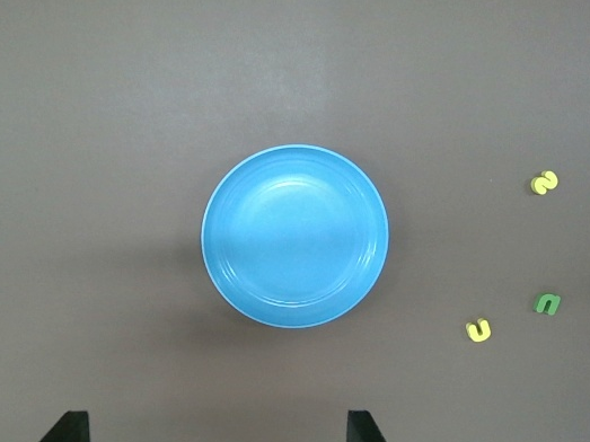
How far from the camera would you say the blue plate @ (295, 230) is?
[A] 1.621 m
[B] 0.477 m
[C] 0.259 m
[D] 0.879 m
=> [B]
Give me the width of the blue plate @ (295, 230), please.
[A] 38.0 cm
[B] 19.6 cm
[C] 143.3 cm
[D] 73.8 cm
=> [B]
